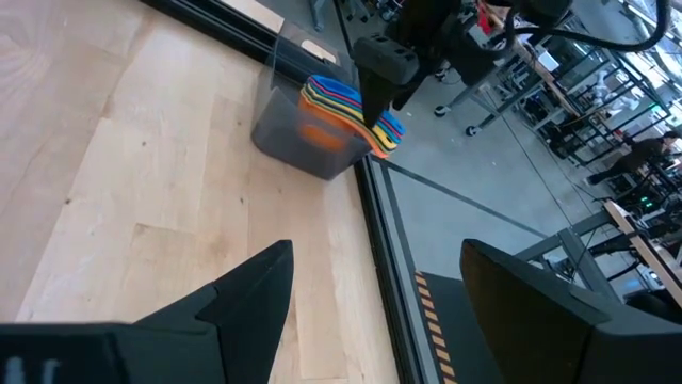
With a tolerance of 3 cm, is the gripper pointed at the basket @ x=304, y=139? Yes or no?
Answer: no
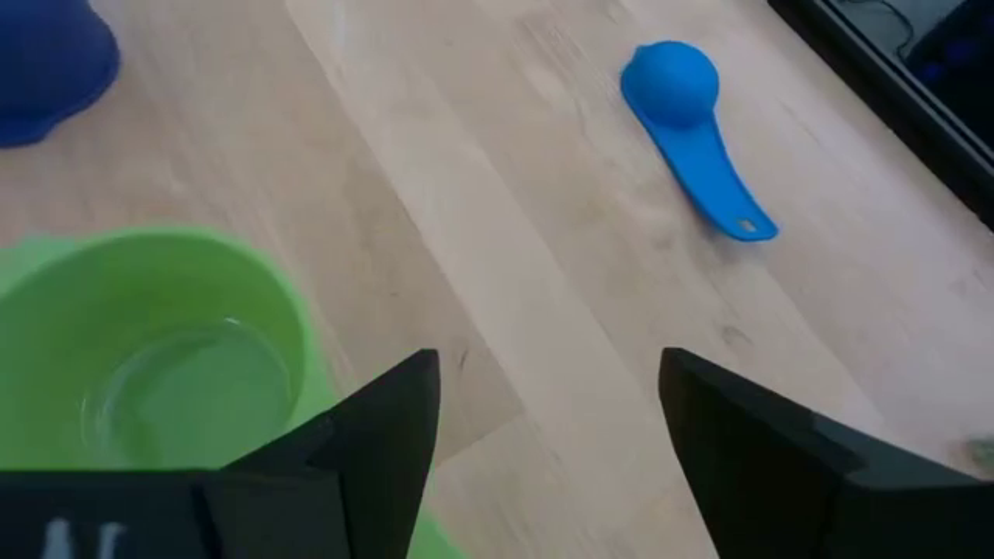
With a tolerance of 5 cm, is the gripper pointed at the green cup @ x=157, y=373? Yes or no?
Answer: no
